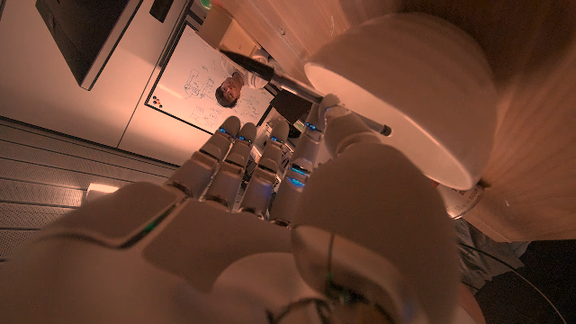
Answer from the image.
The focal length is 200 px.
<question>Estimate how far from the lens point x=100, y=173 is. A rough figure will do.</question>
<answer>1833mm</answer>
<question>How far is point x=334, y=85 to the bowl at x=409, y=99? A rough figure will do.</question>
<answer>100mm</answer>
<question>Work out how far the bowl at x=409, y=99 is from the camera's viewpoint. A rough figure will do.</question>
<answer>91mm</answer>
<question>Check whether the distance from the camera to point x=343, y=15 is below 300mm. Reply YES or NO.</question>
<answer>YES</answer>
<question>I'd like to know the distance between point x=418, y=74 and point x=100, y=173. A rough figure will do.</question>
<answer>2470mm</answer>
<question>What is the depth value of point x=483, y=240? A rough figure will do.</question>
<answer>1011mm</answer>
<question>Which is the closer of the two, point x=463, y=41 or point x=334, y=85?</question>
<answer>point x=463, y=41</answer>
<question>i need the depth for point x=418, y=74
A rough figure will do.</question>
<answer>93mm</answer>
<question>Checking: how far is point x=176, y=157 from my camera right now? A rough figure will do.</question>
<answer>2569mm</answer>
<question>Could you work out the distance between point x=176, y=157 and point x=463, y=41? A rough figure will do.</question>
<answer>2874mm</answer>
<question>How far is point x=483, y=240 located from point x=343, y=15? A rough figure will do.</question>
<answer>1349mm</answer>
